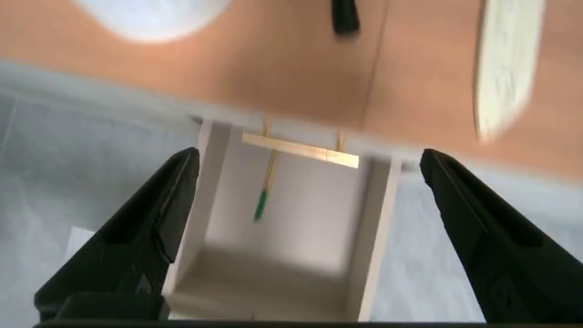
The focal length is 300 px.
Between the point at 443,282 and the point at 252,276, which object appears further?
the point at 443,282

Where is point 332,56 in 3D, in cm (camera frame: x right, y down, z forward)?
(3.6, -9.0, 24.8)

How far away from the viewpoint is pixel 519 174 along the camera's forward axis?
0.251 meters

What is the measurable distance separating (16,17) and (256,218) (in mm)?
495

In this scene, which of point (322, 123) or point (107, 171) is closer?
point (322, 123)

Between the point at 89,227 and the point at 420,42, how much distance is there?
3.805 ft

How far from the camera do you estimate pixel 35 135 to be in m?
1.030

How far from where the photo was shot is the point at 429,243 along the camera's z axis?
0.952m

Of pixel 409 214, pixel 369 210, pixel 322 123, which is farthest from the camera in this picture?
pixel 409 214

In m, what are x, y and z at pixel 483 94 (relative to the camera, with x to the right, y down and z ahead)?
(0.161, -0.058, 0.245)

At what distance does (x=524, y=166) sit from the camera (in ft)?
0.801

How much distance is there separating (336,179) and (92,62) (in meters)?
0.501

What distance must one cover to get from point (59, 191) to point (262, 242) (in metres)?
0.833

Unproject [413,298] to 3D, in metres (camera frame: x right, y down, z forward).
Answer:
(0.403, 0.438, 0.963)

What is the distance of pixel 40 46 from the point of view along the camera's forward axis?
0.254 metres

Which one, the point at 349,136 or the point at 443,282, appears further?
the point at 443,282

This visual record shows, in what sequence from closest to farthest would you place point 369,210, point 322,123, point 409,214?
point 322,123, point 369,210, point 409,214

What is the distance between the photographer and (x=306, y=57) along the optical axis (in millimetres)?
249

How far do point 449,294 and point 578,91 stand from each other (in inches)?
35.65

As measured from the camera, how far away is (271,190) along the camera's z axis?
2.176 ft

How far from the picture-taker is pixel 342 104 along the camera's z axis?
0.247 m

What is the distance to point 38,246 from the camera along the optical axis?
3.395ft

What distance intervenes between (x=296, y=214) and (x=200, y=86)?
0.452 metres
